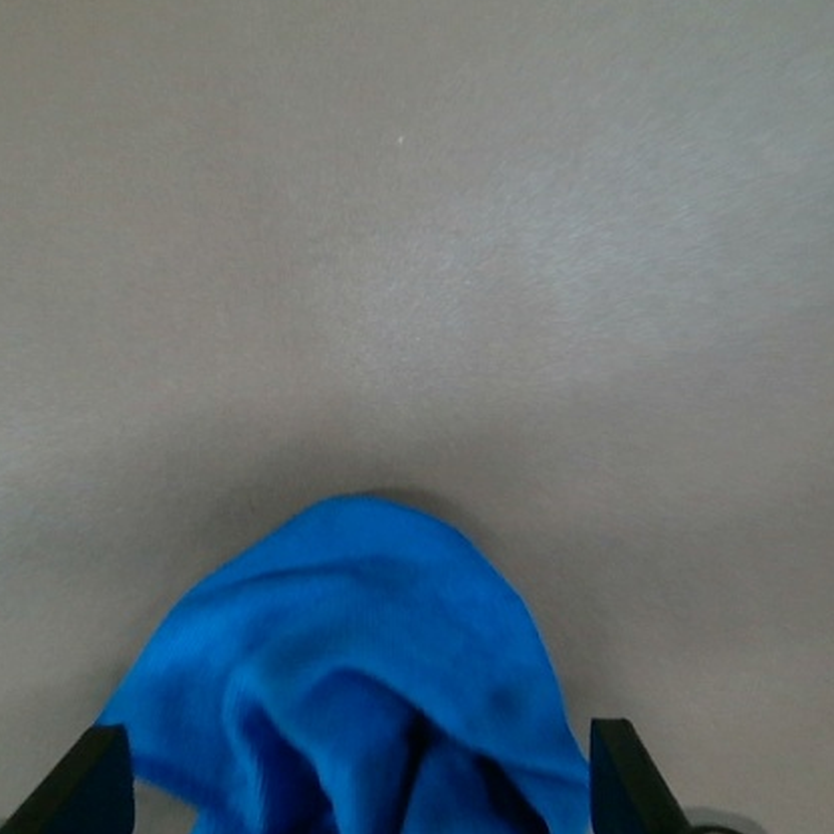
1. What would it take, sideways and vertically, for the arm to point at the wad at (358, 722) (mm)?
Left: 1 mm / up: 2 mm
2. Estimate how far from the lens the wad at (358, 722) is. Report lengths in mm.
Around 166 mm
